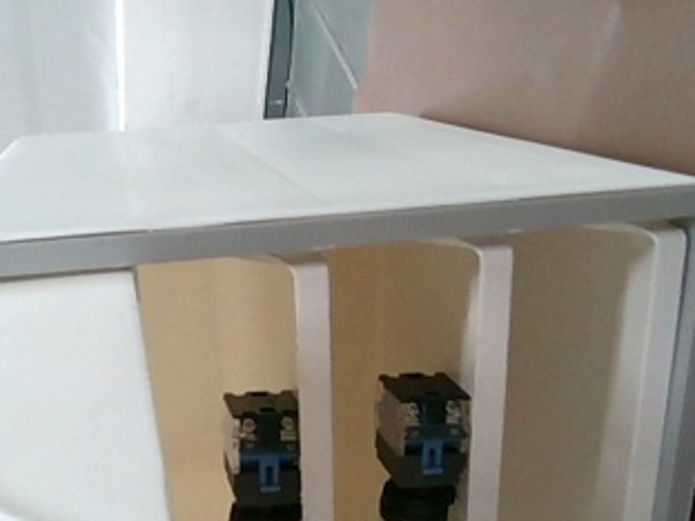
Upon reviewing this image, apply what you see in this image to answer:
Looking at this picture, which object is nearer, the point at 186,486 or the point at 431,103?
the point at 186,486

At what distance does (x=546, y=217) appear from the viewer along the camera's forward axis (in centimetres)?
30.6

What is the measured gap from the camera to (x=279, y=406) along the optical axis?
13.64 inches

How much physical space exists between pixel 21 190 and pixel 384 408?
0.585 ft

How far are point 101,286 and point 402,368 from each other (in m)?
0.156

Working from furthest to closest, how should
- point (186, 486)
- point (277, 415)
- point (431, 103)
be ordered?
point (431, 103)
point (186, 486)
point (277, 415)

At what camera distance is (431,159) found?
0.399 m

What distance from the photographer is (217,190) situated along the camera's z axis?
1.100 ft

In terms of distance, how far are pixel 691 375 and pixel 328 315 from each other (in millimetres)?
142

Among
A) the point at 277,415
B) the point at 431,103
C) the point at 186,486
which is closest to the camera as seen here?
the point at 277,415

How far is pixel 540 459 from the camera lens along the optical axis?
0.384 meters

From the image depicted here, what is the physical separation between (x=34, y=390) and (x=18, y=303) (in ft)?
0.223

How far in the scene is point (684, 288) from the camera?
1.095 ft

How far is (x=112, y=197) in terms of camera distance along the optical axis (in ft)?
1.070

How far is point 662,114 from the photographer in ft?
1.244

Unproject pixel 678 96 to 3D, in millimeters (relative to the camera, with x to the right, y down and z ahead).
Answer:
(131, -65, 370)

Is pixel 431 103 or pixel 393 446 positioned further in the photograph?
pixel 431 103

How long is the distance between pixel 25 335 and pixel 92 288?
0.040 meters

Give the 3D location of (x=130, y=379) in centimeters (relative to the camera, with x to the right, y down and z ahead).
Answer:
(-4.8, 2.7, 18.7)

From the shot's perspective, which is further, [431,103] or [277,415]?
[431,103]

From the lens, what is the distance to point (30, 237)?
0.262 meters

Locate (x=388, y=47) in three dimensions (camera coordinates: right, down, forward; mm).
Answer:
(30, -165, 700)
